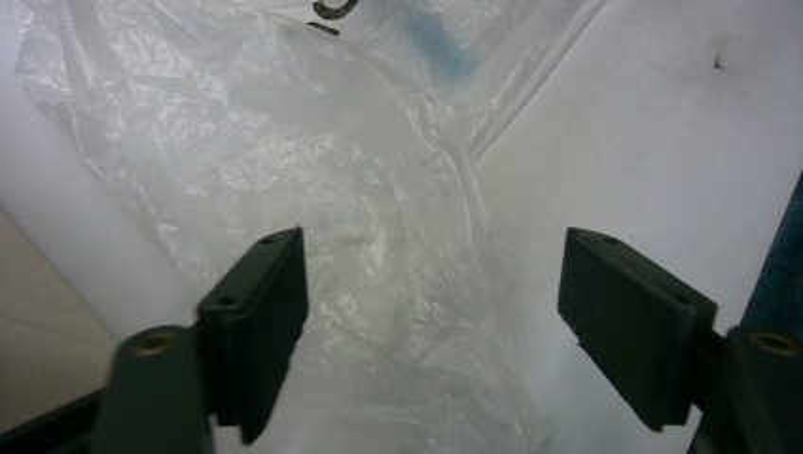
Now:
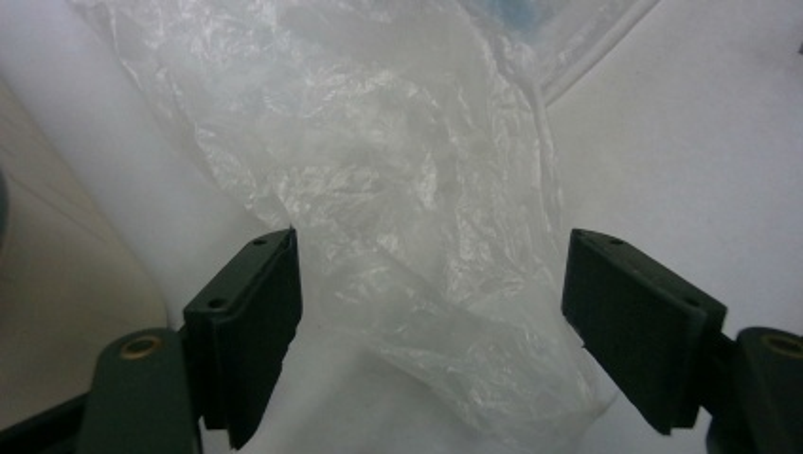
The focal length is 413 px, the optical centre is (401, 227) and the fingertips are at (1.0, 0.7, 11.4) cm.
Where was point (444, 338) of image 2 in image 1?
[402, 392]
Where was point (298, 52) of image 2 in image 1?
[249, 123]
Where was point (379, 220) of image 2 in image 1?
[339, 282]
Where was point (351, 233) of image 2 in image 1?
[313, 300]
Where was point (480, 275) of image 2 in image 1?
[435, 324]
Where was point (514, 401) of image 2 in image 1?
[468, 445]
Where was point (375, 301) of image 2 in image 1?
[336, 368]
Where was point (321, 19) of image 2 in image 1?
[265, 92]
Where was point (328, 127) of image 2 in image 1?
[284, 196]
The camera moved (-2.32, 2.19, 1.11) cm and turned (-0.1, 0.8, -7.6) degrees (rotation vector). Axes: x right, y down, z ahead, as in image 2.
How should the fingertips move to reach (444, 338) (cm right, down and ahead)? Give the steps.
Same point in image 1: (402, 392)
Lens distortion: small
Corrected for the turn = (402, 392) rotated by (0.1, -0.8, 7.6) degrees = (374, 390)
Disparity in x = 374 - 444 = -70 px
Pixels from centre = 374 - 401 = -27 px
Depth = (focal length * move right - pixels from centre * move ahead) / disparity = (413 * (-2.32) - (-27) * 1.11) / (-70) = (-958.16 - (-29.97)) / (-70) = -928.19 / (-70) = 13.3 cm
Right of the camera = (x - centre x) * depth / focal length = (444 - 401) * 13.3 / 413 = 1.4 cm
Down from the camera = (y - centre y) * depth / focal length = (338 - 227) * 13.3 / 413 = 3.6 cm
From the fingertips = (right, down, depth) - fingertips = (1.4, 3.6, 13.3) - (1.0, 0.7, 11.4) = (0.4, 2.9, 1.9) cm
Between the fingers? no
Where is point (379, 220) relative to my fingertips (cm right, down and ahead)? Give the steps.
Same point in image 1: (339, 282)
Lens distortion: small
Corrected for the turn = (339, 282) rotated by (0.1, -0.8, 7.6) degrees = (326, 272)
Disparity in x = 326 - 379 = -53 px
Pixels from centre = 326 - 401 = -75 px
Depth = (focal length * move right - pixels from centre * move ahead) / disparity = (413 * (-2.32) - (-75) * 1.11) / (-53) = (-958.16 - (-83.25)) / (-53) = -874.91 / (-53) = 16.5 cm
Right of the camera = (x - centre x) * depth / focal length = (379 - 401) * 16.5 / 413 = -0.9 cm
Down from the camera = (y - centre y) * depth / focal length = (220 - 227) * 16.5 / 413 = -0.3 cm
From the fingertips = (right, down, depth) - fingertips = (-0.9, -0.3, 16.5) - (1.0, 0.7, 11.4) = (-1.9, -1.0, 5.1) cm
Between the fingers? no
